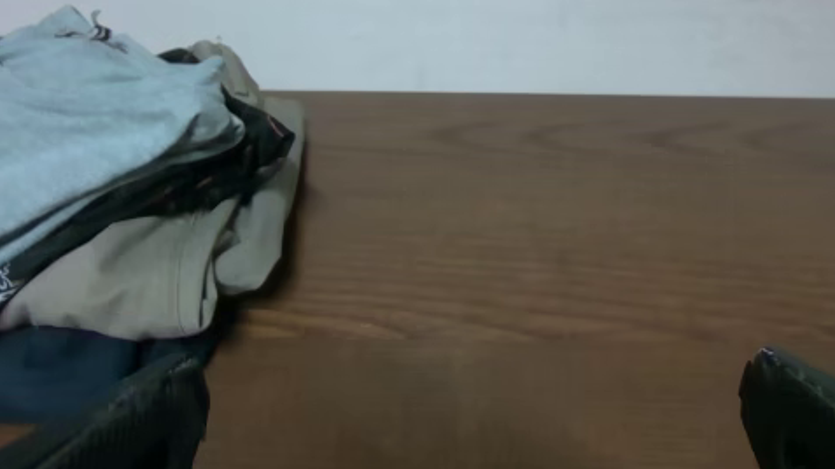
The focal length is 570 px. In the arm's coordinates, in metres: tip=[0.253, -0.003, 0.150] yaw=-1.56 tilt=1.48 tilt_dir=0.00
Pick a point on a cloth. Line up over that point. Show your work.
Cloth: pixel (55, 116)
Spot straight below the gripper: below the picture
Error right in the picture: about -0.209 m
Error up in the picture: about 0.193 m
Picture right, in the arm's axes = (cos(yaw), sin(yaw)) = (cos(-1.56), sin(-1.56)) = (0.011, -1.000)
Picture up, in the arm's axes = (-sin(yaw), cos(yaw)) = (1.000, 0.011)
Move = error right * picture right + error up * picture up = -0.209 * (0.011, -1.000) + 0.193 * (1.000, 0.011) = (0.191, 0.211) m
Goal = tip + move = (0.253, -0.003) + (0.191, 0.211) = (0.444, 0.208) m
Distance to move = sqrt(0.191^2 + 0.211^2) = 0.285 m
Lined up before the move (within 0.02 m)? 0.285 >= 0.02, so no
